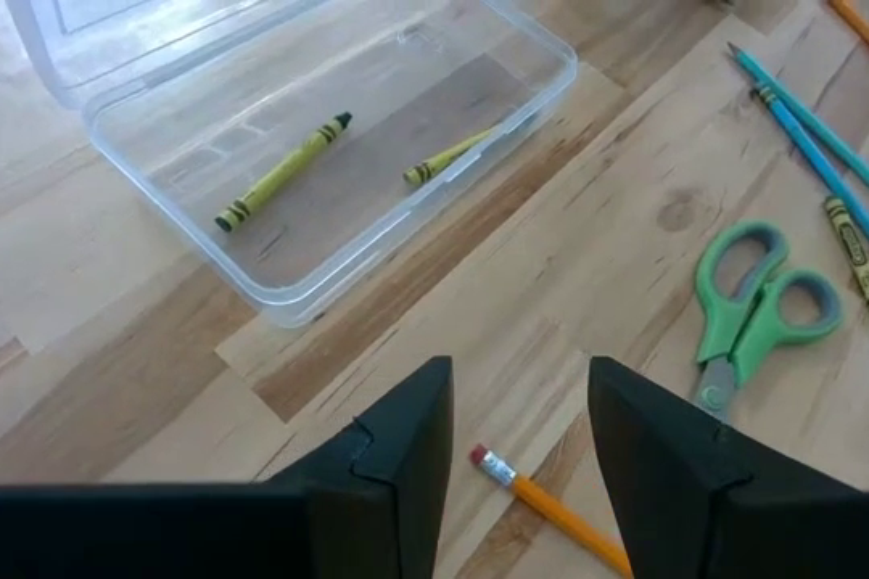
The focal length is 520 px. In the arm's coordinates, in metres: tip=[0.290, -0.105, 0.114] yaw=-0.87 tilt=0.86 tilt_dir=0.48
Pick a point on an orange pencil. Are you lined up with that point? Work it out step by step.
Orange pencil: at (485, 459)
Where the gripper would land if lowered vertically: (435, 473)
Gap right in the picture ≈ 0.020 m
Gap up in the picture ≈ 0.005 m
Picture right, in the arm's axes = (cos(yaw), sin(yaw)) = (cos(-0.87), sin(-0.87)) = (0.645, -0.764)
Picture up, in the arm's axes = (-sin(yaw), cos(yaw)) = (0.764, 0.645)
Move = gap right × picture right + gap up × picture up = 0.020 × (0.645, -0.764) + 0.005 × (0.764, 0.645) = (0.017, -0.012) m
Target = tip + move = (0.290, -0.105) + (0.017, -0.012) = (0.307, -0.117) m
Length of the move = √(0.017² + (-0.012)²) = 0.021 m
Lined up (within 0.02 m)? 0.021 ≥ 0.02, so no
